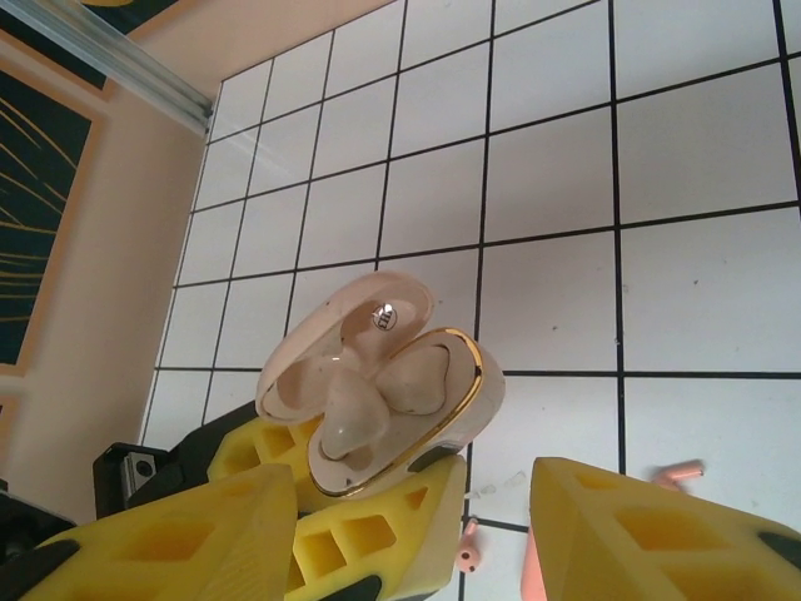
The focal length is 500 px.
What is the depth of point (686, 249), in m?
0.308
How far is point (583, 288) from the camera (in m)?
0.336
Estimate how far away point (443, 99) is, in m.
0.452
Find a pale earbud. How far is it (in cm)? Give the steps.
Position in the image: (409, 382)
Endpoints: (377, 375), (444, 381)
Size in the image = √((444 − 377)² + (381 − 375)²) = 67 px
Real size ≈ 1.6 cm
Distance from the camera = focal length × real size ÷ size in the image = 500 × 1.6 ÷ 67 = 11.9 cm
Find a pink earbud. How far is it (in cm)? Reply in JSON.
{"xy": [468, 557], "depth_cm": 32.3}
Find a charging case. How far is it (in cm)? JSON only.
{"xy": [348, 338], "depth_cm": 11.5}
